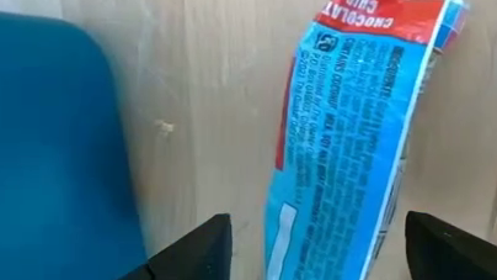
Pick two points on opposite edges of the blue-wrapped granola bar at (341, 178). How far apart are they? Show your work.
Actual size ≈ 3.3 cm
Endpoints: (276, 155), (394, 197)
Apparent size = √((394 − 276)² + (197 − 155)²) = 125 px
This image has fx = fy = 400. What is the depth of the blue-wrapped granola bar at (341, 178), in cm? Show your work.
Depth = focal length × actual size / apparent size = 400 × 3.3 / 125 = 10.6 cm
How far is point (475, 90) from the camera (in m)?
0.108
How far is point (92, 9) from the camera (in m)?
0.137
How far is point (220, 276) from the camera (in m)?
0.093
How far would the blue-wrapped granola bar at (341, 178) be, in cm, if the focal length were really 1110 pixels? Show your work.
Depth = focal length × actual size / apparent size = 1110 × 3.3 / 125 = 29.3 cm
